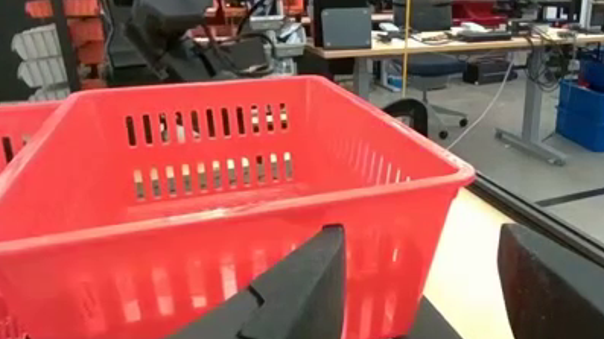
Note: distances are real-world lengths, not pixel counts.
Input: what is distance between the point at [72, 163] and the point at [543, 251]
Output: 7.0 inches
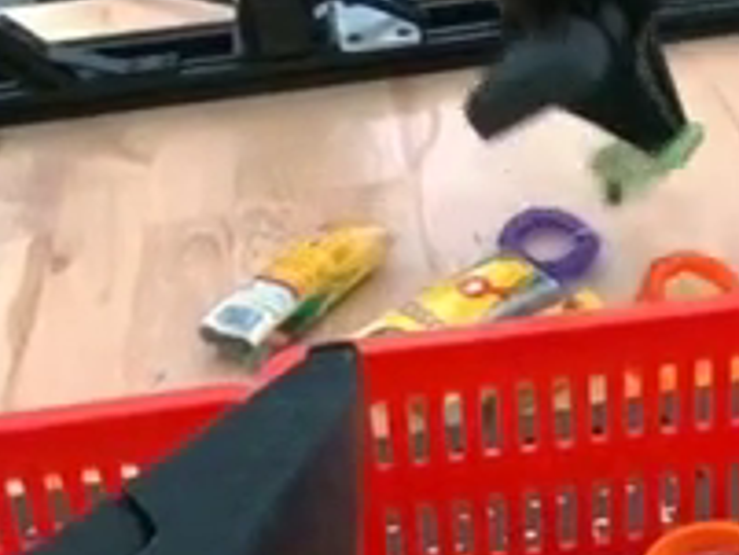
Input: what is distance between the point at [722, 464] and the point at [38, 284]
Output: 16.6 inches
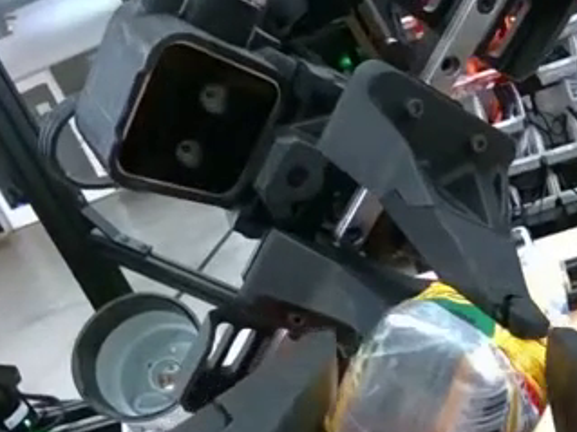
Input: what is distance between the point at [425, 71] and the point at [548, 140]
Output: 85.3 inches
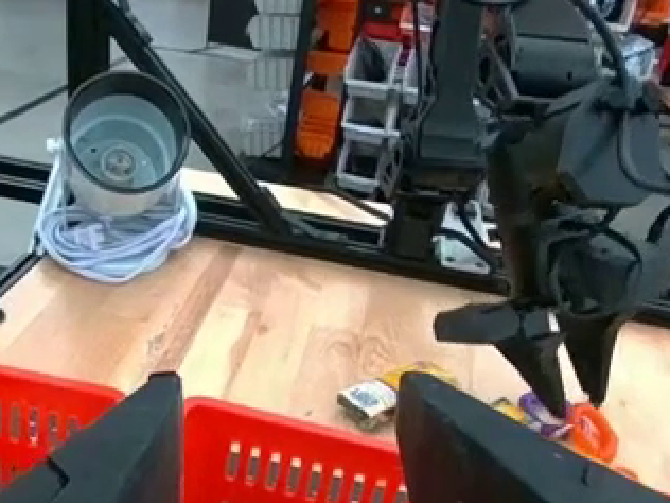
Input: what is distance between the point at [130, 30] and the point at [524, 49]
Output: 14.6 inches
